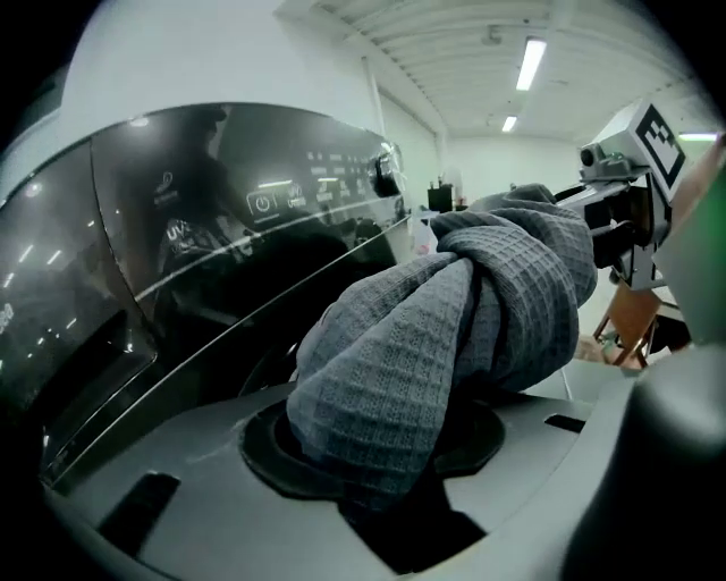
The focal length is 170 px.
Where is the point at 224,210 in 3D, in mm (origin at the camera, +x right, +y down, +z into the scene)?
(-78, -44, 73)

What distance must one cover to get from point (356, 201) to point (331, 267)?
0.075 m

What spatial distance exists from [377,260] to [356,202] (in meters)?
0.078

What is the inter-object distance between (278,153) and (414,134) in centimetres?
372.6

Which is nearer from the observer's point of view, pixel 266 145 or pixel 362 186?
pixel 266 145

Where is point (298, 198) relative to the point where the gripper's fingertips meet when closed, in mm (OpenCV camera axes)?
(-57, -120, 0)

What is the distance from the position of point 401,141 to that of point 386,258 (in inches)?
114.53

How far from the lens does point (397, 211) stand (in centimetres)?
25.0

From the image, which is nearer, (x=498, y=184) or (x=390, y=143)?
(x=390, y=143)

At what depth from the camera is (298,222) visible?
115 millimetres

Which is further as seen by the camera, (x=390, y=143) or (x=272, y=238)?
(x=390, y=143)

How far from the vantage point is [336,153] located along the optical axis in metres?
0.131

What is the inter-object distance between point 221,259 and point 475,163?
19.334 ft

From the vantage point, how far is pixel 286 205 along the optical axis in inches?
4.08

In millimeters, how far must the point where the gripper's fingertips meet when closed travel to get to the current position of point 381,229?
169

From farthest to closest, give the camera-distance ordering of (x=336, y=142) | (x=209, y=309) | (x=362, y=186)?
(x=362, y=186)
(x=336, y=142)
(x=209, y=309)

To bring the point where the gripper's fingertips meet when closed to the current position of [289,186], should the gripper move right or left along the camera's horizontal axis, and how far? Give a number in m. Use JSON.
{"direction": "left", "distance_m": 0.061}

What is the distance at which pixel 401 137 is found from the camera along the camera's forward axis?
2070mm

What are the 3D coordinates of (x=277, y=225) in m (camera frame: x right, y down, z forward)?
(-0.058, -0.043, 0.101)

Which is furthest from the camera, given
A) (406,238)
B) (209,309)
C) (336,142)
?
(406,238)

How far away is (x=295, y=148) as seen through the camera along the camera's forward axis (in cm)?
9.8

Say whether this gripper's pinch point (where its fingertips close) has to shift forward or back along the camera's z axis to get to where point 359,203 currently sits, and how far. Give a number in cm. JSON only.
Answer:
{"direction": "forward", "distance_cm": 5.9}

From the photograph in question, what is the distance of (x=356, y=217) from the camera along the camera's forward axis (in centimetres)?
16.9

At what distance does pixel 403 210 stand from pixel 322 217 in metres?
0.184

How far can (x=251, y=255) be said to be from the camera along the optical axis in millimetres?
91

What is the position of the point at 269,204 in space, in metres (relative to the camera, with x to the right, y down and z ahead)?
(-0.062, -0.054, 0.094)

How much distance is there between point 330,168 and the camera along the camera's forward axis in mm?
129
